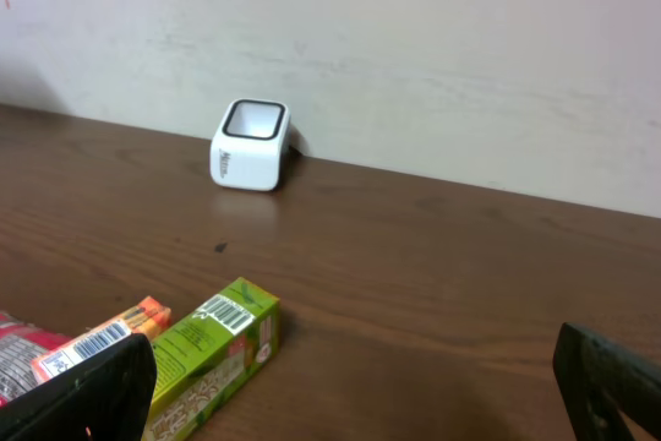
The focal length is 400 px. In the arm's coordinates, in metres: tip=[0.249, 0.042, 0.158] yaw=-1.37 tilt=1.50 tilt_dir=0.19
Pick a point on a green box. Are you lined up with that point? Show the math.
Green box: at (216, 348)
Going straight down, the gripper lands: below the picture
Offset right in the picture ≈ -0.065 m
Offset up in the picture ≈ 0.093 m
Picture right, in the arm's axes = (cos(yaw), sin(yaw)) = (cos(-1.37), sin(-1.37)) = (0.199, -0.980)
Picture up, in the arm's axes = (-sin(yaw), cos(yaw)) = (0.980, 0.199)
Move = offset right × picture right + offset up × picture up = -0.065 × (0.199, -0.980) + 0.093 × (0.980, 0.199) = (0.078, 0.082) m
Goal = tip + move = (0.249, 0.042) + (0.078, 0.082) = (0.327, 0.124) m
Distance to move = √(0.078² + 0.082²) = 0.113 m
Lined up (within 0.02 m)? 0.113 ≥ 0.02, so no
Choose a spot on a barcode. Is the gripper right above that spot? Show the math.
Barcode: at (225, 311)
Going straight down, the gripper lands: below the picture
Offset right in the picture ≈ -0.066 m
Offset up in the picture ≈ 0.122 m
Picture right, in the arm's axes = (cos(yaw), sin(yaw)) = (cos(-1.37), sin(-1.37)) = (0.199, -0.980)
Picture up, in the arm's axes = (-sin(yaw), cos(yaw)) = (0.980, 0.199)
Move = offset right × picture right + offset up × picture up = -0.066 × (0.199, -0.980) + 0.122 × (0.980, 0.199) = (0.106, 0.089) m
Goal = tip + move = (0.249, 0.042) + (0.106, 0.089) = (0.355, 0.131) m
Distance to move = √(0.106² + 0.089²) = 0.138 m
Lined up (within 0.02 m)? 0.138 ≥ 0.02, so no
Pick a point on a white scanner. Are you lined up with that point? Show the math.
White scanner: at (250, 136)
Going straight down, the gripper lands: below the picture
Offset right in the picture ≈ -0.113 m
Offset up in the picture ≈ 0.409 m
Picture right, in the arm's axes = (cos(yaw), sin(yaw)) = (cos(-1.37), sin(-1.37)) = (0.199, -0.980)
Picture up, in the arm's axes = (-sin(yaw), cos(yaw)) = (0.980, 0.199)
Move = offset right × picture right + offset up × picture up = -0.113 × (0.199, -0.980) + 0.409 × (0.980, 0.199) = (0.378, 0.192) m
Goal = tip + move = (0.249, 0.042) + (0.378, 0.192) = (0.627, 0.234) m
Distance to move = √(0.378² + 0.192²) = 0.424 m
Lined up (within 0.02 m)? 0.424 ≥ 0.02, so no
